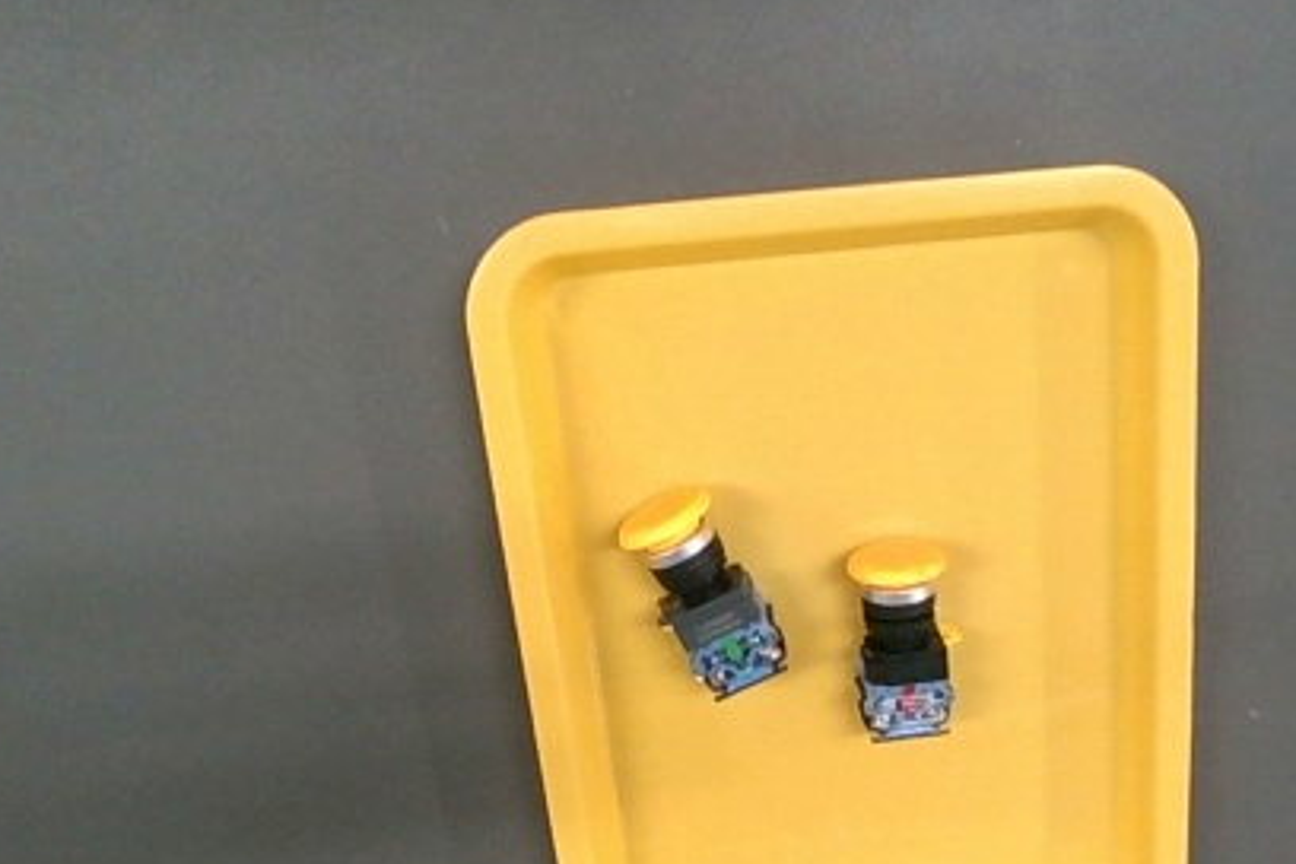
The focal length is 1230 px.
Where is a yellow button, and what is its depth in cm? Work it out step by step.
Location: (668, 522)
Opposite edges: (623, 549), (705, 494)
Span in the image = sqrt((705 - 623)^2 + (549 - 494)^2) = 99 px
Real span ≈ 3.7 cm
Depth = focal length * real span / span in the image = 1230 * 3.7 / 99 = 46.0 cm
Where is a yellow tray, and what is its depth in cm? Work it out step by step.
Location: (957, 363)
Opposite edges: (518, 620), (1192, 559)
Span in the image = sqrt((1192 - 518)^2 + (620 - 559)^2) = 677 px
Real span ≈ 26.6 cm
Depth = focal length * real span / span in the image = 1230 * 26.6 / 677 = 48.3 cm
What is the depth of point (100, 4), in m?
0.427
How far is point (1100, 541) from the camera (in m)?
0.508
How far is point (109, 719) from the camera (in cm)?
50.8
